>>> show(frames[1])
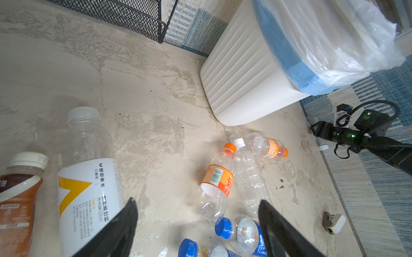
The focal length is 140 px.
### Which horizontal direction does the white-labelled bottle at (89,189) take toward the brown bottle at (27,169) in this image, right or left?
left

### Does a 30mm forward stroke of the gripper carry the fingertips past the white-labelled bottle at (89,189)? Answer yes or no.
No

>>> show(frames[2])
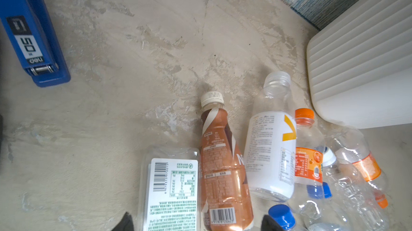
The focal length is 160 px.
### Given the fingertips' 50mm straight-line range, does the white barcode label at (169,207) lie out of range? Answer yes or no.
Yes

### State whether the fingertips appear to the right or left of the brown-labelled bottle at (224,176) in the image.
left

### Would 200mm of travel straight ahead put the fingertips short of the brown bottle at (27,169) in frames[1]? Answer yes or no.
No

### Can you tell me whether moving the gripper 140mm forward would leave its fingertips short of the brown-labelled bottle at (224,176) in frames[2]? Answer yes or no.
No

